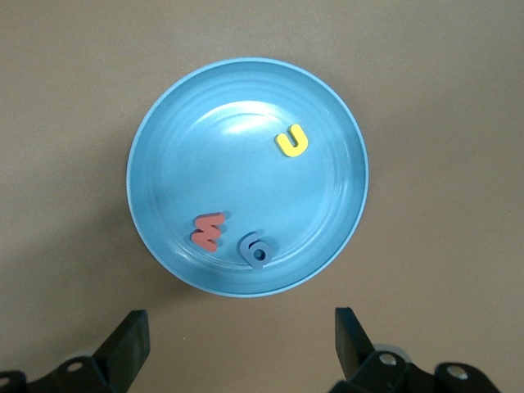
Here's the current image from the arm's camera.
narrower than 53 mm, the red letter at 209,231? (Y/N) Y
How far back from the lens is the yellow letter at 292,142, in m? It's about 0.274 m away.
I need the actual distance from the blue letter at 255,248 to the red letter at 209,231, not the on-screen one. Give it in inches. Close to 1.7 in.
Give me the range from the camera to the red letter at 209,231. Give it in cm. About 27.5 cm from the camera.
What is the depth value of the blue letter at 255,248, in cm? The depth is 28.5 cm.
